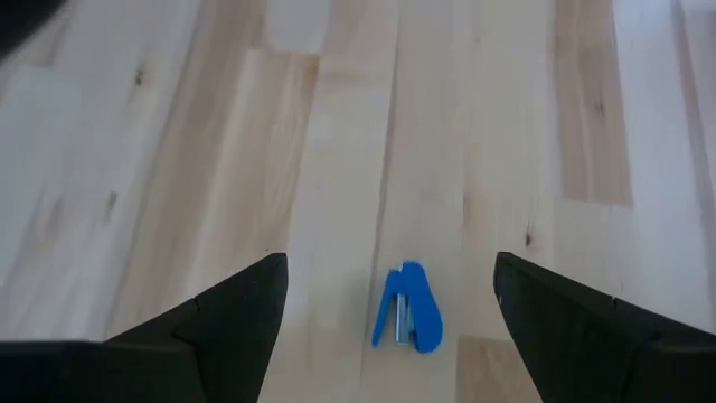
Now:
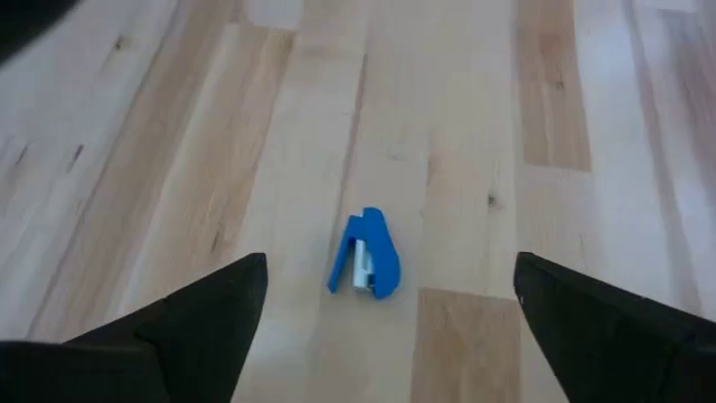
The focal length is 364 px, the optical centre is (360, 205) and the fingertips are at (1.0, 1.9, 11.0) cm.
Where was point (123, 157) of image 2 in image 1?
[157, 205]
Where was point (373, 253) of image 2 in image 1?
[414, 308]
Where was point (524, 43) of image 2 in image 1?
[562, 58]
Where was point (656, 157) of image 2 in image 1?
[702, 186]
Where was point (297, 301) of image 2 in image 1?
[339, 352]
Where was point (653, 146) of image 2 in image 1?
[698, 171]
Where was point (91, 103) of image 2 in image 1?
[118, 147]
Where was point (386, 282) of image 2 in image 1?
[429, 342]
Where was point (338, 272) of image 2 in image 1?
[380, 327]
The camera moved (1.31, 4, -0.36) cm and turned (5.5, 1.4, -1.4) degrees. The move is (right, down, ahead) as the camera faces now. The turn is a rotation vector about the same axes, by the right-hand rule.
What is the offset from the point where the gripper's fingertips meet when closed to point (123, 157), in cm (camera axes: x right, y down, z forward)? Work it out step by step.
Same point in image 1: (157, 205)
Lens distortion: small
With the camera's turn undone = (157, 205) rotated by (-5.5, -1.4, 1.4) degrees = (144, 235)
Disparity in y = 235 − 157 = 78 px
Pixels from centre = 235 − 205 = 30 px
Depth = (focal length × move down − pixels from centre × move ahead) ÷ disparity = (364 × 4 − 30 × (-0.36)) ÷ 78 = (1456 − (-10.8)) ÷ 78 = 1466.8 ÷ 78 = 18.8 cm
Right of the camera ≈ -12.4 cm
Down from the camera ≈ -2.5 cm
From the fingertips = (right, down, depth) − fingertips = (-12.4, -2.5, 18.8) − (1.0, 1.9, 11.0) = (-13.4, -4.4, 7.8) cm
If I closed now, would that point be between the fingertips? no
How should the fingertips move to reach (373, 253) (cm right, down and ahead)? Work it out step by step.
Same point in image 1: (414, 308)
Lens distortion: small
With the camera's turn undone = (414, 308) rotated by (-5.5, -1.4, 1.4) degrees = (404, 348)
Disparity in y = 348 − 253 = 95 px
Pixels from centre = 348 − 205 = 143 px
Depth = (focal length × move down − pixels from centre × move ahead) ÷ disparity = (364 × 4 − 143 × (-0.36)) ÷ 95 = (1456 − (-51.48)) ÷ 95 = 1507.48 ÷ 95 = 15.9 cm
Right of the camera = (x − centre x) × depth ÷ focal length = (373 − 360) × 15.9 ÷ 364 = 0.6 cm
Down from the camera = (y − centre y) × depth ÷ focal length = (253 − 205) × 15.9 ÷ 364 = 2.1 cm
From the fingertips = (right, down, depth) − fingertips = (0.6, 2.1, 15.9) − (1.0, 1.9, 11.0) = (-0.4, 0.2, 4.9) cm
If I closed now, would that point be between the fingertips? no
